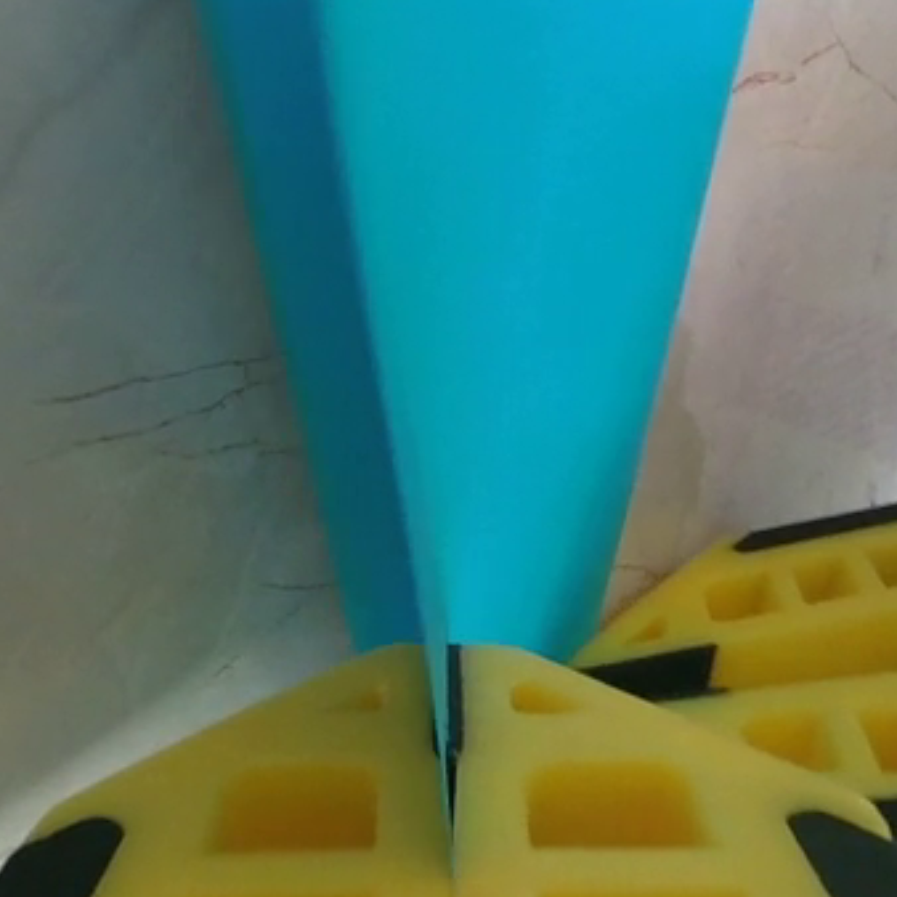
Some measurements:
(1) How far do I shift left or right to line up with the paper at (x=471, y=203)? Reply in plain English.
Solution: From here, 0.2 cm to the right.
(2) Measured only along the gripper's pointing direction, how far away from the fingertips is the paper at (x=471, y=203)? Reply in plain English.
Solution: Close to 2.9 cm.
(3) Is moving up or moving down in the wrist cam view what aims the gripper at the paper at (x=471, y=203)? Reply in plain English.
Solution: Move up in the image.
